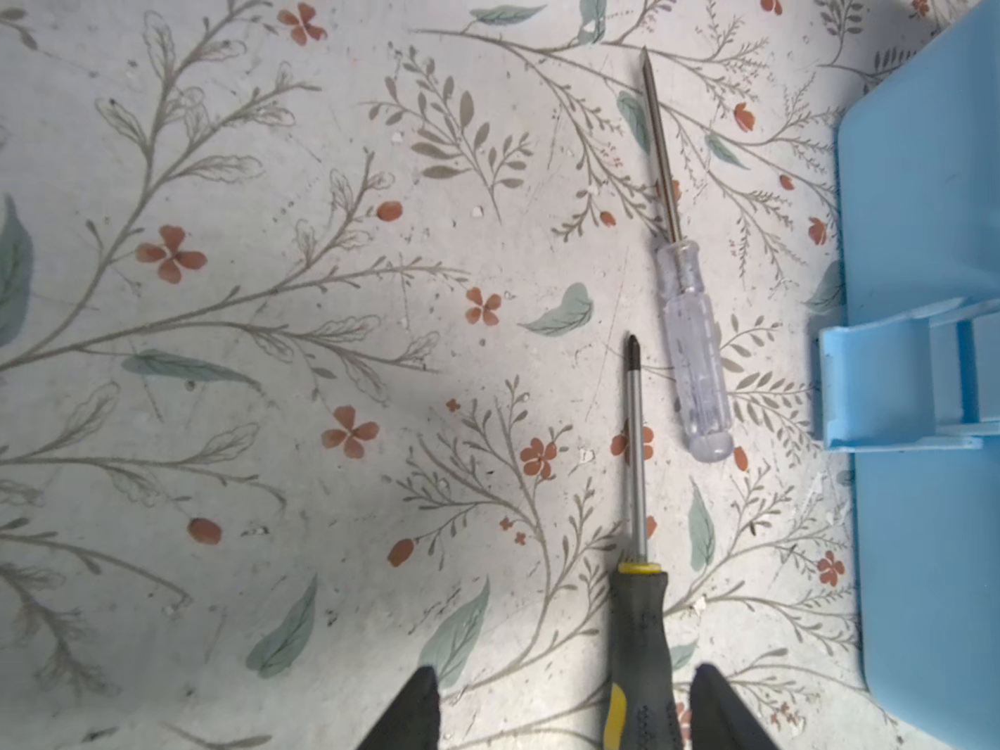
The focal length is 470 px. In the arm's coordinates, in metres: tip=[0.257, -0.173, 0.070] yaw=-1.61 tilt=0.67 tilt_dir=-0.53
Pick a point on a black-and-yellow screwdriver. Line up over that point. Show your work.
Black-and-yellow screwdriver: pixel (644, 748)
Where the gripper would land: (492, 618)
Error right in the image ≈ 0.040 m
Error up in the image ≈ -0.033 m
Image right, in the arm's axes = (cos(yaw), sin(yaw)) = (cos(-1.61), sin(-1.61)) = (-0.039, -0.999)
Image up, in the arm's axes = (-sin(yaw), cos(yaw)) = (0.999, -0.039)
Move = error right × image right + error up × image up = 0.040 × (-0.039, -0.999) + (-0.033) × (0.999, -0.039) = (-0.035, -0.039) m
Goal = tip + move = (0.257, -0.173) + (-0.035, -0.039) = (0.222, -0.212) m
Distance to move = √((-0.035)² + (-0.039)²) = 0.052 m
Lined up already (within 0.02 m)? 0.052 ≥ 0.02, so no
